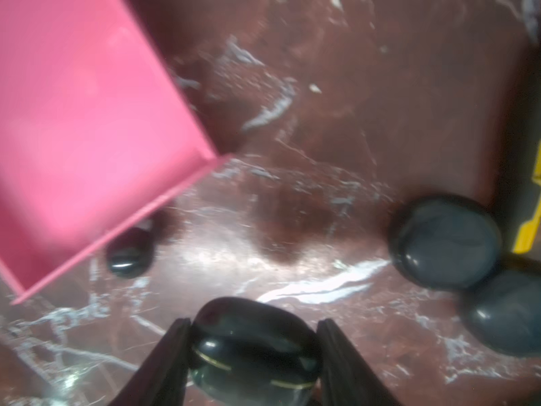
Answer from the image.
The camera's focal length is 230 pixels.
The distance of the black earphone case @ (254,355) from point (472,276) is about 11.5 centimeters.
Seen from the camera, of the black earphone case @ (254,355) and point (472,276) the further one is point (472,276).
The estimated distance from point (46,310) to point (388,343) is 28.9 centimeters.
